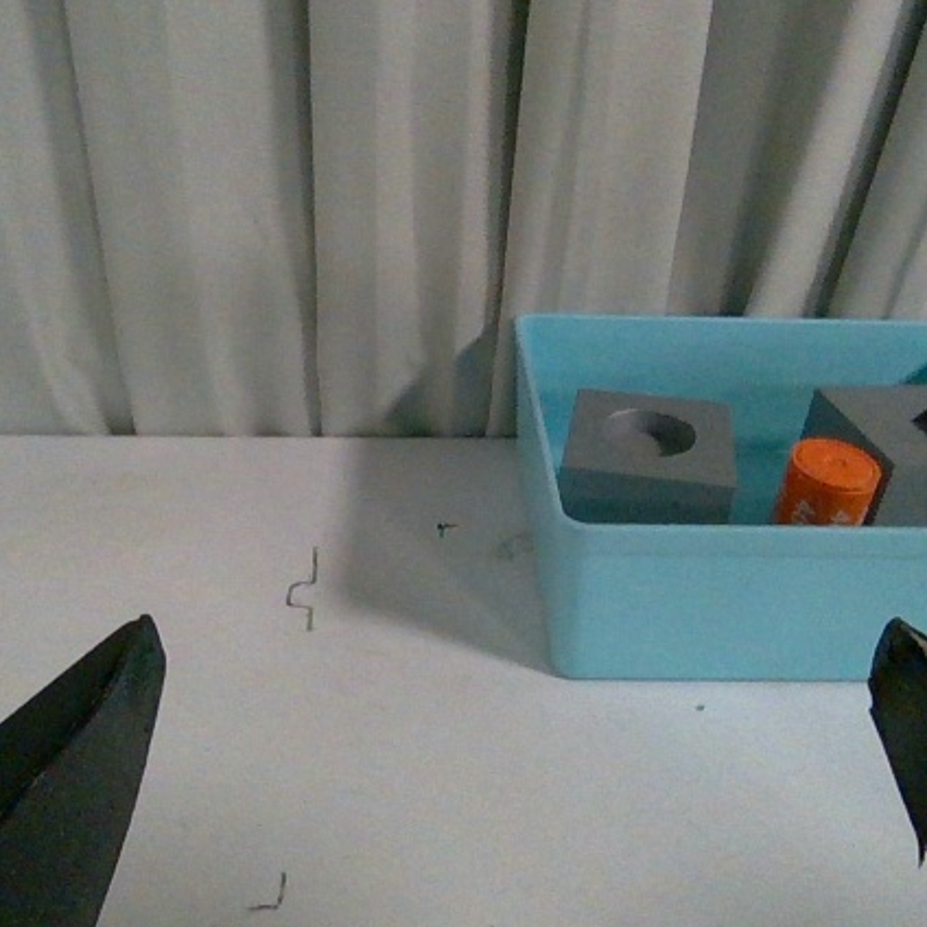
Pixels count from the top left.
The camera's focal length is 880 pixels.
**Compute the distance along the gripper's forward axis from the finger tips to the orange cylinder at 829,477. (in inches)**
11.9

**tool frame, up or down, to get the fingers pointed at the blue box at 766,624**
down

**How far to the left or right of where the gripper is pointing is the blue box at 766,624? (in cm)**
right by 15.8

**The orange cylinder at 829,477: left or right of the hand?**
right

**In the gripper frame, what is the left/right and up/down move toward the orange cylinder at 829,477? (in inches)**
right by 8.0 and down by 6.6

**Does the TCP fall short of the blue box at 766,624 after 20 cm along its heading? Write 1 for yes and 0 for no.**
1

